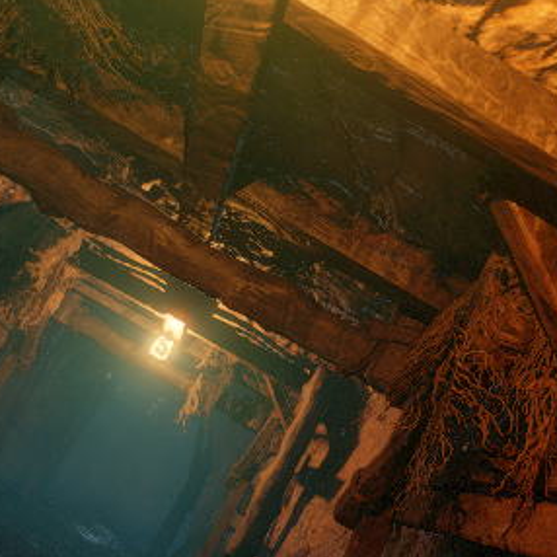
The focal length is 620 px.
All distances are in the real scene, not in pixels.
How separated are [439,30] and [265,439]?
787cm

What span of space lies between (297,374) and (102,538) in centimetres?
1269

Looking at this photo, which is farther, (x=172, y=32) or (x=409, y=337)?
(x=409, y=337)

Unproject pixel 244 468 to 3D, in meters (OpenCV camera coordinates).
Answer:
(-0.52, 3.03, 9.86)

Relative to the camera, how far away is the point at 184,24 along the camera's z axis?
3337 mm

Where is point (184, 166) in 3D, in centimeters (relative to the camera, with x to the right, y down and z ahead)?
(-62, -74, 417)

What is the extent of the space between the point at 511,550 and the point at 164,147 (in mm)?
3067

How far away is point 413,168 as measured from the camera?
143 inches

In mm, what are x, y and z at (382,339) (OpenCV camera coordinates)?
(765, 449, 4491)

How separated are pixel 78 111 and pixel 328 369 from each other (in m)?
4.87

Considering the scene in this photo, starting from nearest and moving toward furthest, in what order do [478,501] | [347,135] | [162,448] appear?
[478,501] < [347,135] < [162,448]

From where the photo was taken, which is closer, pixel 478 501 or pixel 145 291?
pixel 478 501

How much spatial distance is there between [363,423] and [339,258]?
13.3ft

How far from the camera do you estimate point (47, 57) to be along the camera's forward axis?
13.0 feet

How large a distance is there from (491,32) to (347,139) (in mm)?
1409

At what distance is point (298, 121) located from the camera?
3841mm

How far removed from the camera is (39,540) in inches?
497

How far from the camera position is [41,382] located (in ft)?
49.1

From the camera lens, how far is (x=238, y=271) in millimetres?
4573

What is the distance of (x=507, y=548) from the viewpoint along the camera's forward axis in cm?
284

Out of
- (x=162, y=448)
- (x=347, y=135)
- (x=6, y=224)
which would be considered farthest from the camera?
(x=162, y=448)

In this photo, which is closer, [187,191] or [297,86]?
[297,86]

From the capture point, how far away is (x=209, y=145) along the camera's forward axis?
3.49 m
